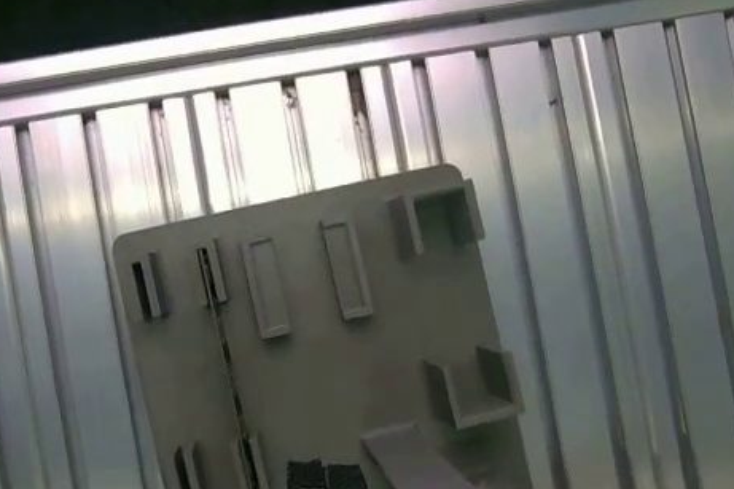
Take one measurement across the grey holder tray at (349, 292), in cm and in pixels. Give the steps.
True size ≈ 19.8 cm
Edges: (151, 423), (500, 348)
Size in pixels = √((500 - 151)² + (423 - 348)²) = 357 px
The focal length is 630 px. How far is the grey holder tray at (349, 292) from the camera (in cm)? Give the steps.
Depth = focal length × true size / size in pixels = 630 × 19.8 / 357 = 34.9 cm
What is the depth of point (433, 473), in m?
0.269
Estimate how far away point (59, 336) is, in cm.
36.7
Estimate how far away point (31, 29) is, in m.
1.173
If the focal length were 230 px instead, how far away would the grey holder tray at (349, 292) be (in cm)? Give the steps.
Depth = focal length × true size / size in pixels = 230 × 19.8 / 357 = 12.8 cm
